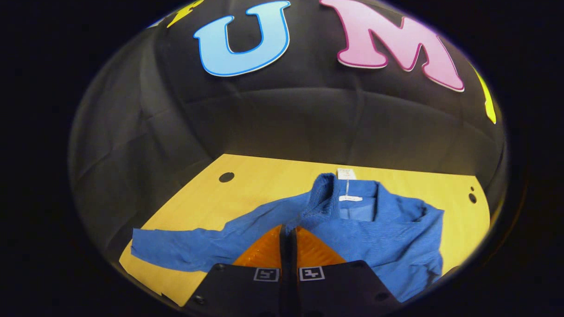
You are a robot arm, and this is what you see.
Which object lies further away from the lens, pixel 176,175 or pixel 375,217? pixel 176,175
Measure how far pixel 176,175 and pixel 382,124 are from each other. roughly 82.9 centimetres
As seen in the photo, which lies farther from the camera: pixel 242,205 or pixel 248,266? pixel 242,205
Does the gap between the lens and pixel 382,124 exceed 20 centimetres? (Y/N) Y
In this photo, does pixel 171,102 lie less than 31 centimetres from the point the shot was taken from? (Y/N) N
camera to pixel 282,90 distance pls roughly 33.5 centimetres
